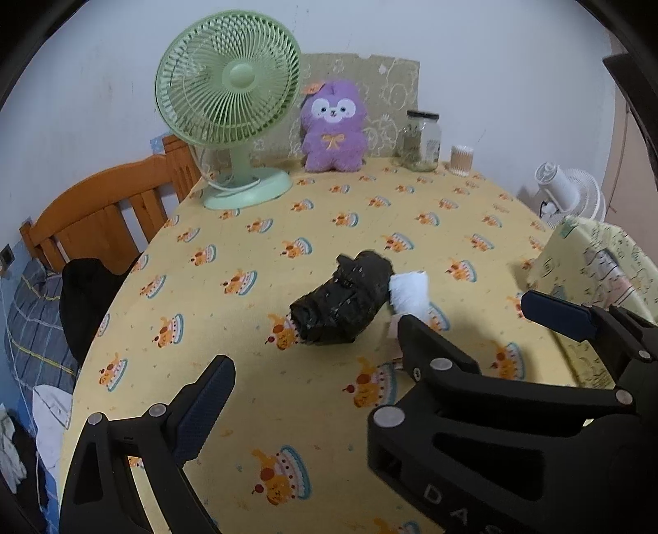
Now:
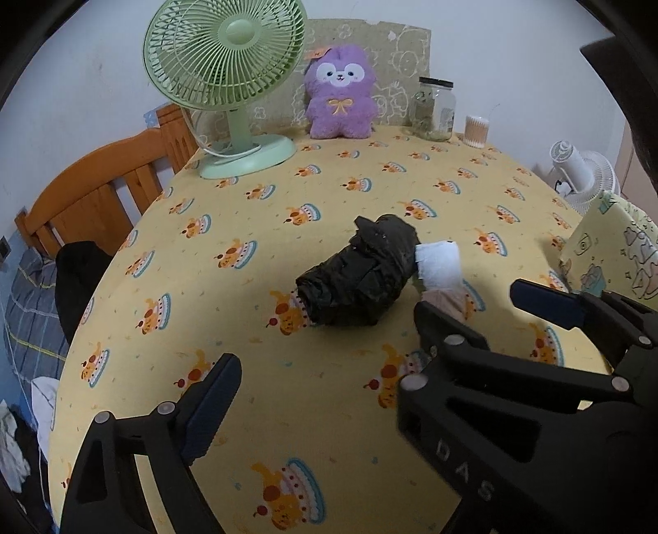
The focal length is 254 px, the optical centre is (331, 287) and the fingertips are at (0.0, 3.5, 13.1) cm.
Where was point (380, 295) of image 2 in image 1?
[356, 318]
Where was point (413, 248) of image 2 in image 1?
[387, 279]
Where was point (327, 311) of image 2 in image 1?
[314, 331]
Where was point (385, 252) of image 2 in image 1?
[361, 284]
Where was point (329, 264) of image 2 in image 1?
[316, 293]
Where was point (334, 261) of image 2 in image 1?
[320, 291]
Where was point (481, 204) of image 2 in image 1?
[457, 234]
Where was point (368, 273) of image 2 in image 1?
[346, 301]
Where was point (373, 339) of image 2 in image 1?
[350, 353]
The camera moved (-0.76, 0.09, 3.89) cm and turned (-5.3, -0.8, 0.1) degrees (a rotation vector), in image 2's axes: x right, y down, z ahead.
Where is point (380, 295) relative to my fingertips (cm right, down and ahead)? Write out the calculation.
Match in image 1: (356, 318)
Lens distortion: small
With the camera's turn undone = (356, 318) rotated by (5.3, 0.8, -0.1) degrees = (359, 294)
Disparity in x = 359 - 380 = -21 px
Pixels from centre = 359 - 331 = 28 px
Depth = (focal length · move right - pixels from centre · move ahead) / disparity = (254 · (-0.76) - 28 · 3.89) / (-21) = (-193.04 - 108.92) / (-21) = -301.96 / (-21) = 14.4 cm
Right of the camera = (x - centre x) · depth / focal length = (380 - 331) · 14.4 / 254 = 2.8 cm
Down from the camera = (y - centre y) · depth / focal length = (295 - 287) · 14.4 / 254 = 0.5 cm
From the fingertips = (right, down, depth) - fingertips = (2.8, 0.5, 14.4) - (0.0, 3.5, 13.1) = (2.8, -3.0, 1.3) cm
Between the fingers? no
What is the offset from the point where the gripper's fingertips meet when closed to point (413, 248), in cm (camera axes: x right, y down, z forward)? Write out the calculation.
Match in image 1: (387, 279)
Lens distortion: too large to triangulate
Estimated depth ≈ 17.4 cm
Right of the camera ≈ 5.8 cm
Down from the camera ≈ -2.8 cm
From the fingertips = (right, down, depth) - fingertips = (5.8, -2.8, 17.4) - (0.0, 3.5, 13.1) = (5.8, -6.3, 4.3) cm
Between the fingers? no
